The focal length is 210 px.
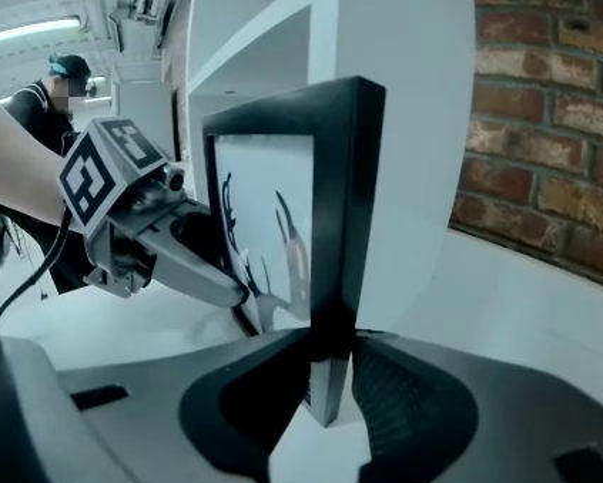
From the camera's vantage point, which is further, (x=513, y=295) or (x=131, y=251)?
(x=513, y=295)

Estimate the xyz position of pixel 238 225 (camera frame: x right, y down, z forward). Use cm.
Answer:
(-4.4, -1.1, 15.1)

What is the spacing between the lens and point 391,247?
0.451ft

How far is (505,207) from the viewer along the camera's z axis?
23.3cm

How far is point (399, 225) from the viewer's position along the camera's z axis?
0.139 m

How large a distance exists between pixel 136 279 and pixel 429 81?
29.2 centimetres

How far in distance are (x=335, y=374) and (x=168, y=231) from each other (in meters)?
0.162

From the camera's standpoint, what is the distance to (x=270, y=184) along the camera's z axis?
0.113 m

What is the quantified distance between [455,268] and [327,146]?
274 mm

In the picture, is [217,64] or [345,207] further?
[217,64]

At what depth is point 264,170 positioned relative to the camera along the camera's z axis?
0.371ft

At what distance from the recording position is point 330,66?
0.061m

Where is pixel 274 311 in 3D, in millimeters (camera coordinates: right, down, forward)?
(-19, 48, 146)

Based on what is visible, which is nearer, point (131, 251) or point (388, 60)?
point (388, 60)

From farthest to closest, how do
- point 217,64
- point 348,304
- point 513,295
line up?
point 513,295 > point 217,64 > point 348,304

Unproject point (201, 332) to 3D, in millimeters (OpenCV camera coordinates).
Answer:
(-109, 99, 219)

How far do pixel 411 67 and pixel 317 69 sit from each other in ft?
0.264

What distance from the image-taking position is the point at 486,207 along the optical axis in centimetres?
25.5

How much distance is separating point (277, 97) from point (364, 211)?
66 millimetres

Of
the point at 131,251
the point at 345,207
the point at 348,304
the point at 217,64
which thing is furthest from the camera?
the point at 131,251

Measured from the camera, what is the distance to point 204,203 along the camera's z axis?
12.37 inches

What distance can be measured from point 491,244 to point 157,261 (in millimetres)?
358

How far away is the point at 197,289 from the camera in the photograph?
0.172m
